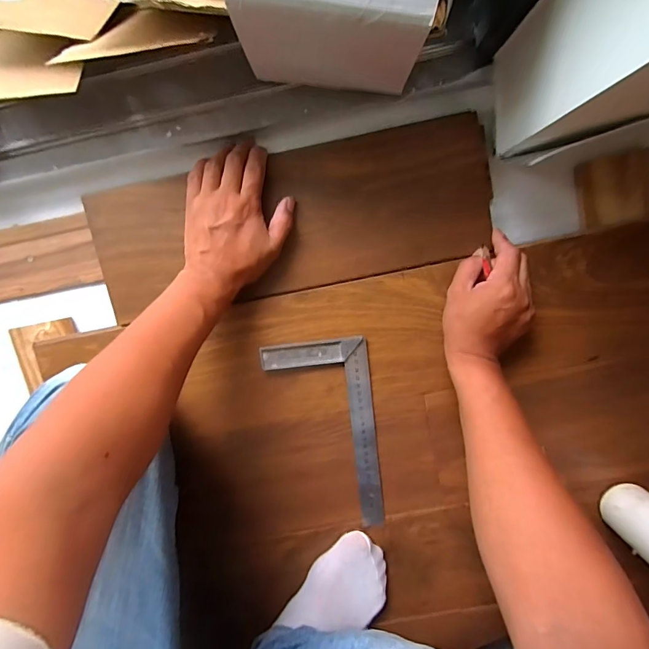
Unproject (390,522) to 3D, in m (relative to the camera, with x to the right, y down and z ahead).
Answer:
(0.085, 0.254, 0.518)

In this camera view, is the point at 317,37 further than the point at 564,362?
No

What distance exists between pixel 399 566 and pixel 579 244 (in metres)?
0.456

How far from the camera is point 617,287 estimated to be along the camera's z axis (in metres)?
0.465

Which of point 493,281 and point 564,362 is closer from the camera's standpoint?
point 493,281

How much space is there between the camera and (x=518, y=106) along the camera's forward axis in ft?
1.267

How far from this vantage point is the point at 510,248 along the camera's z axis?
0.422 meters

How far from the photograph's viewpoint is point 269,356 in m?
0.478

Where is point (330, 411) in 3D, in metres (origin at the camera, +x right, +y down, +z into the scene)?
(0.008, 0.106, 0.493)

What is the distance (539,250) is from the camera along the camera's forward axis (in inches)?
17.98

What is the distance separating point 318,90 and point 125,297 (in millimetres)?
321

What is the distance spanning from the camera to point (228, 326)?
47.8cm

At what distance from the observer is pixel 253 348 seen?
1.597 feet

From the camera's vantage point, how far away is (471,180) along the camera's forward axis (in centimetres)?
44.9

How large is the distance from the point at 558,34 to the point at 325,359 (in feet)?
1.190

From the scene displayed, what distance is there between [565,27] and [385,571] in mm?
584

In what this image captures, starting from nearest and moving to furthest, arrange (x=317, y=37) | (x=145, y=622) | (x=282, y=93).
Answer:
(x=317, y=37), (x=145, y=622), (x=282, y=93)

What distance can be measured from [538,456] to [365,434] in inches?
7.78

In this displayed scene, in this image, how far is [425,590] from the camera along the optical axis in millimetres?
540

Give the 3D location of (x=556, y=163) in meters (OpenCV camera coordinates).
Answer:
(0.267, -0.185, 0.464)

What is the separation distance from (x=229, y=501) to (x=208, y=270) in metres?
0.301

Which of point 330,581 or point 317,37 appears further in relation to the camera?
point 330,581

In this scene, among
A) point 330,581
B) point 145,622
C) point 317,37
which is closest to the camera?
point 317,37
